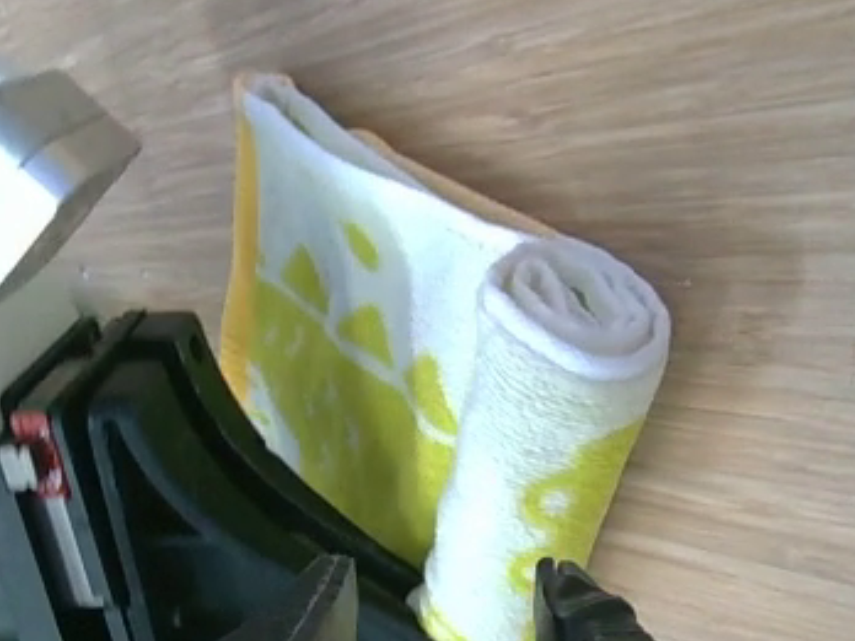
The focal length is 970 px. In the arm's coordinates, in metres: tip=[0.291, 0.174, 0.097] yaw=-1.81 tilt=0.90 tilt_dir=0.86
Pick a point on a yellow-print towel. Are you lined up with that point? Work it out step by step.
Yellow-print towel: at (448, 362)
Spot straight below the gripper: (752, 413)
Error right in the picture ≈ -0.073 m
Error up in the picture ≈ -0.006 m (measured parallel to the ground, though from here the point appears above the landing spot)
Picture right, in the arm's axes = (cos(yaw), sin(yaw)) = (cos(-1.81), sin(-1.81)) = (-0.237, -0.972)
Picture up, in the arm's axes = (-sin(yaw), cos(yaw)) = (0.972, -0.237)
Move = error right · picture right + error up · picture up = -0.073 · (-0.237, -0.972) + (-0.006) · (0.972, -0.237) = (0.011, 0.072) m
New position = tip + move = (0.291, 0.174) + (0.011, 0.072) = (0.302, 0.246) m
Length of the move = √(0.011² + 0.072²) = 0.073 m
Lined up (within 0.02 m)? 0.073 ≥ 0.02, so no
